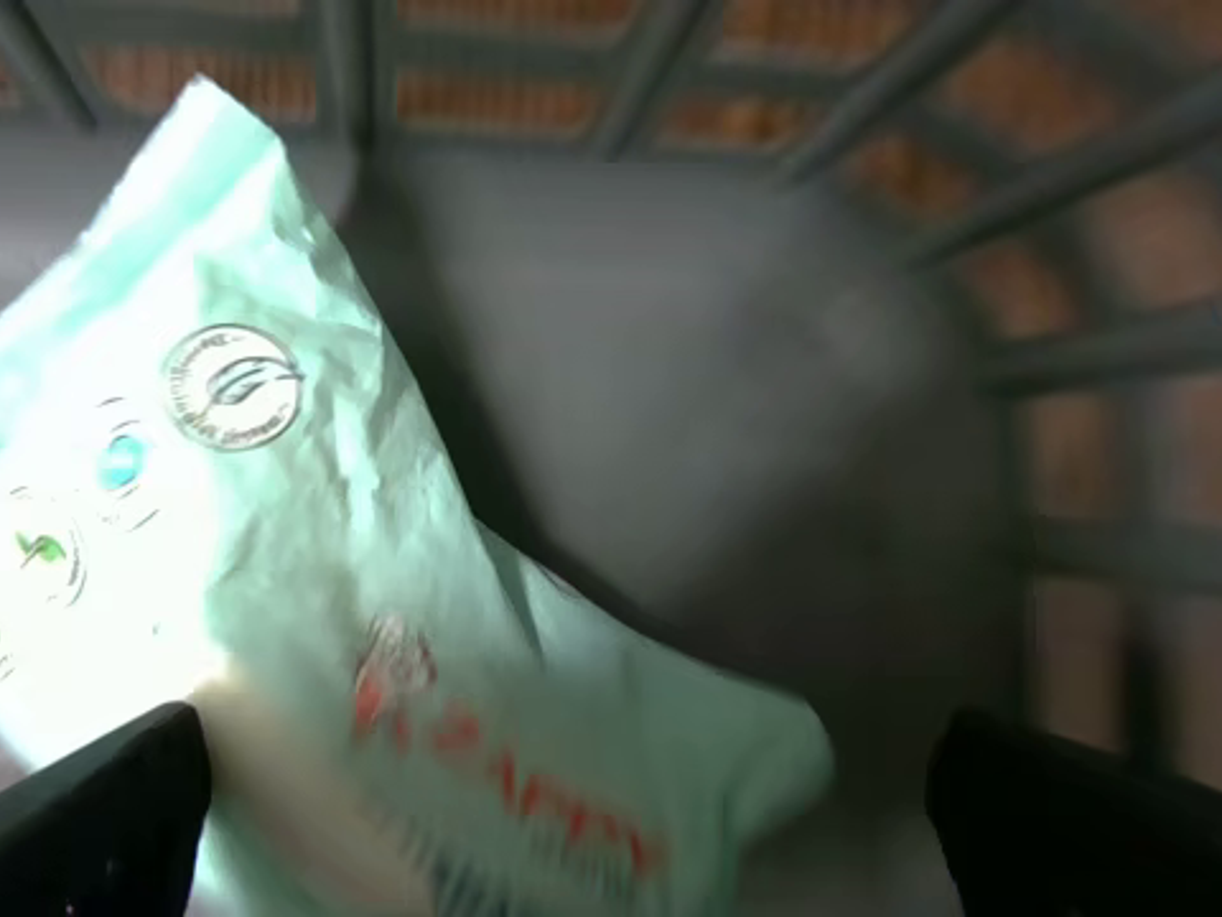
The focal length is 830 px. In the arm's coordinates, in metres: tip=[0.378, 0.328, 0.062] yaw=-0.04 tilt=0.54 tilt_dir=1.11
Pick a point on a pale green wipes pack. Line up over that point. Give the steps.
Pale green wipes pack: at (161, 526)
Where the gripper would land: (498, 674)
Gap right in the image: about -0.045 m
Gap up in the image: about 0.025 m
Image right, in the arm's axes = (cos(yaw), sin(yaw)) = (cos(-0.04), sin(-0.04)) = (0.999, -0.040)
Image up, in the arm's axes = (-sin(yaw), cos(yaw)) = (0.040, 0.999)
Move = gap right * image right + gap up * image up = -0.045 * (0.999, -0.040) + 0.025 * (0.040, 0.999) = (-0.044, 0.027) m
New position = tip + move = (0.378, 0.328) + (-0.044, 0.027) = (0.334, 0.355) m
Length of the move = sqrt((-0.044)^2 + 0.027^2) = 0.052 m
Lined up already (within 0.02 m)? 0.052 >= 0.02, so no
